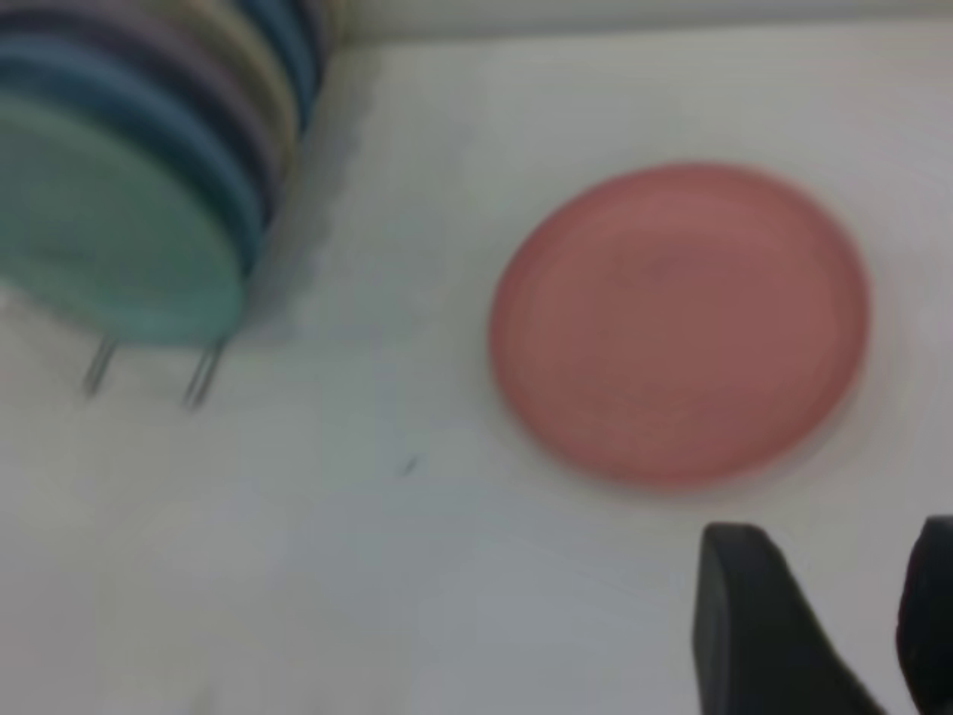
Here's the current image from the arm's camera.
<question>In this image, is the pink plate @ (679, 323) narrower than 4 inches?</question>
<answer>no</answer>
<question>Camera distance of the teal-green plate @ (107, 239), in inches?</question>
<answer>around 20.5 inches</answer>
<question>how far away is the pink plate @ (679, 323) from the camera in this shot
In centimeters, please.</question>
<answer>around 49.7 centimeters</answer>
